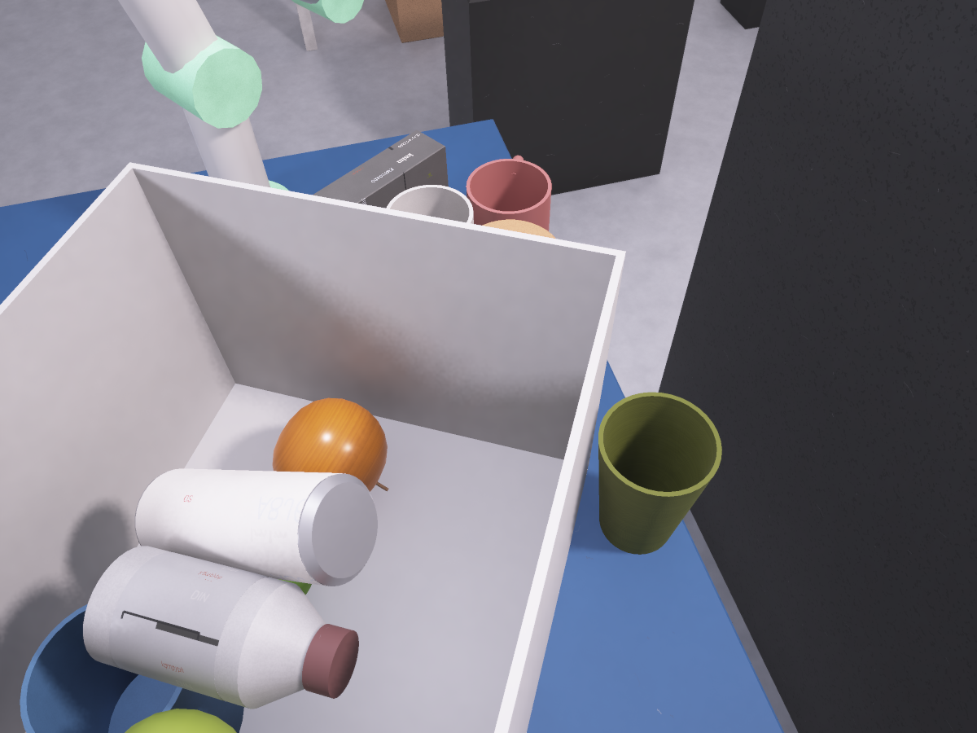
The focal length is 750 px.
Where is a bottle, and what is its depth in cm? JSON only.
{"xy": [215, 629], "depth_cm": 33.3}
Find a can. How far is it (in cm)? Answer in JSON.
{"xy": [263, 521], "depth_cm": 35.3}
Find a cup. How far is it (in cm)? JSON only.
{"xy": [655, 460], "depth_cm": 52.4}
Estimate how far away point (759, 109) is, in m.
0.90
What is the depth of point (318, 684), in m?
0.33
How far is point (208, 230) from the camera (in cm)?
47.5
